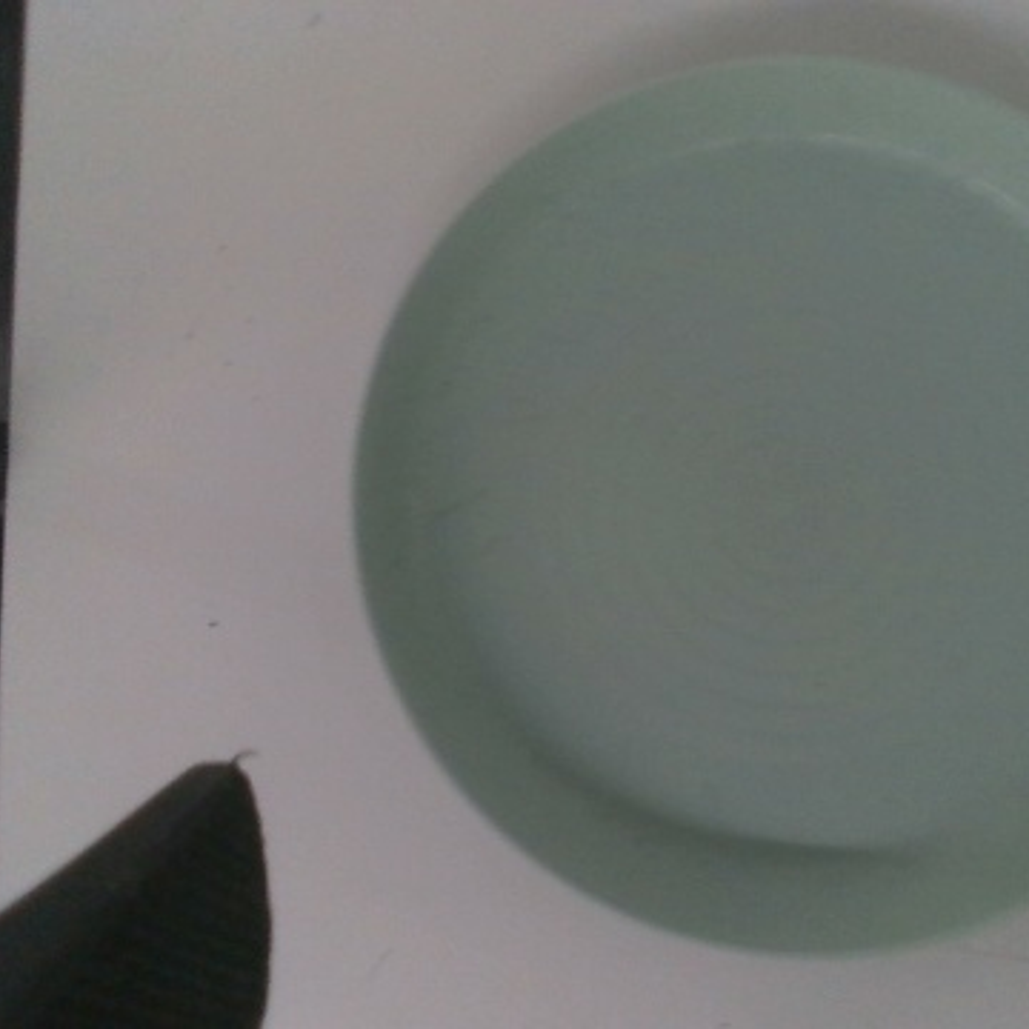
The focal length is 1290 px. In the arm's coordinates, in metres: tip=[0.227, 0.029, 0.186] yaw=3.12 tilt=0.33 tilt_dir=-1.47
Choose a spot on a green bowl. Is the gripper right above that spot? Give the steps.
Green bowl: at (810, 461)
Where the gripper would land: (670, 625)
Gap right in the image ≈ 0.031 m
Gap up in the image ≈ 0.035 m
Image right, in the arm's axes = (cos(yaw), sin(yaw)) = (cos(3.12), sin(3.12)) = (-1.000, 0.022)
Image up, in the arm's axes = (-sin(yaw), cos(yaw)) = (-0.022, -1.000)
Move = gap right × image right + gap up × image up = 0.031 × (-1.000, 0.022) + 0.035 × (-0.022, -1.000) = (-0.032, -0.034) m
Target = tip + move = (0.227, 0.029) + (-0.032, -0.034) = (0.195, -0.005) m
Distance to move = √((-0.032)² + (-0.034)²) = 0.047 m
Lined up (within 0.02 m)? 0.047 ≥ 0.02, so no
